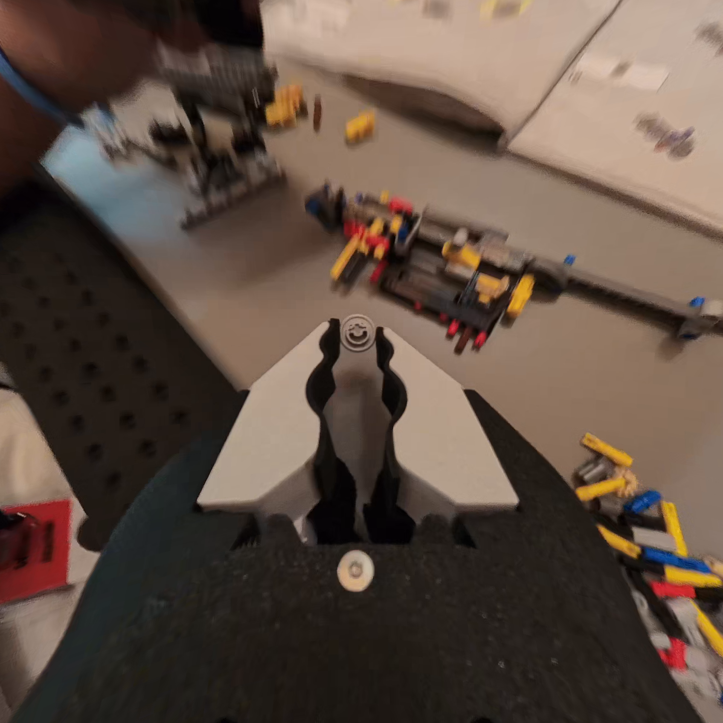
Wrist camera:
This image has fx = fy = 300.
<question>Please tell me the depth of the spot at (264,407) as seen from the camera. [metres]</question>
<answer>0.088 metres</answer>
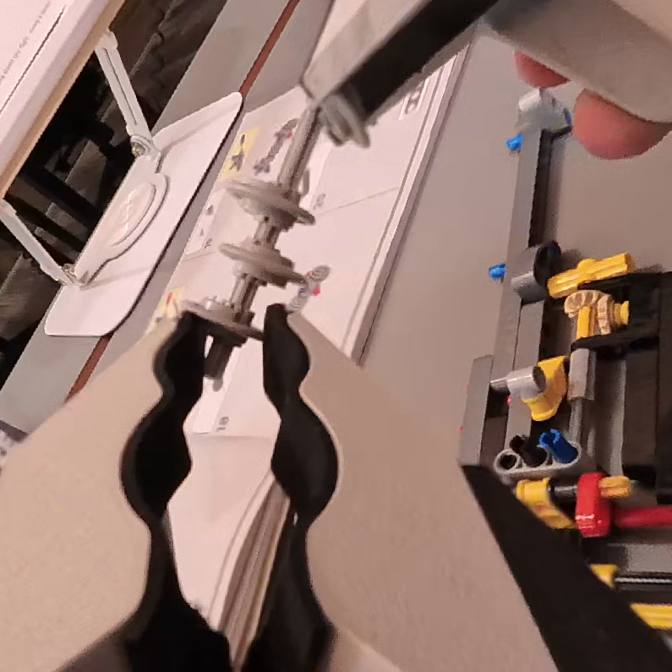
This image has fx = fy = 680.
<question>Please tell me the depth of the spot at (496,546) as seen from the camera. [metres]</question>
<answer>0.085 metres</answer>
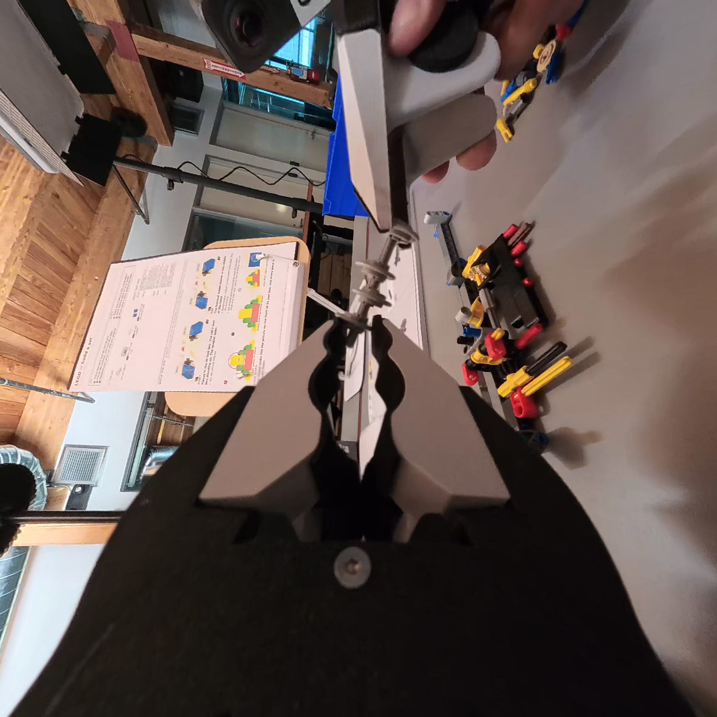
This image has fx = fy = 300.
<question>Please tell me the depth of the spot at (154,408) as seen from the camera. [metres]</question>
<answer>3.741 metres</answer>
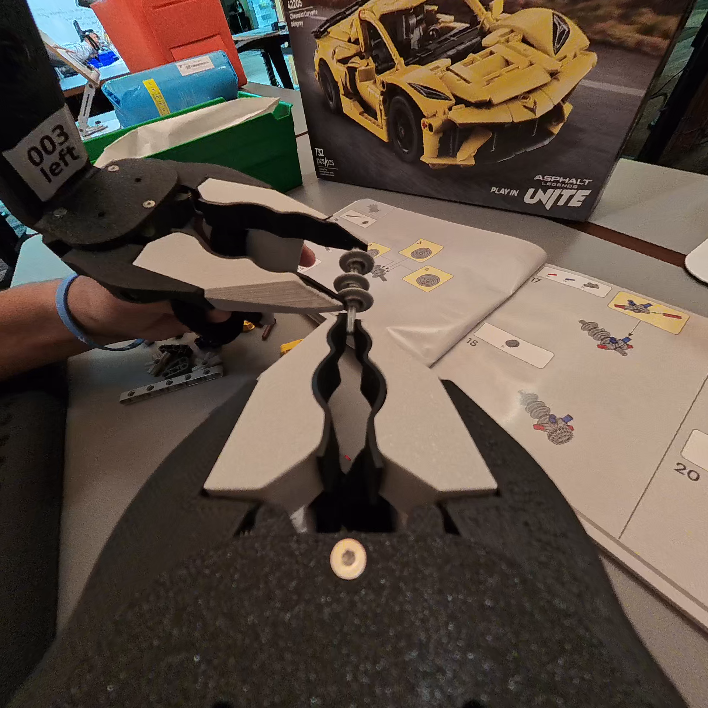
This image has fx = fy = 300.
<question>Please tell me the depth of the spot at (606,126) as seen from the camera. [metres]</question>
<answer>0.255 metres</answer>
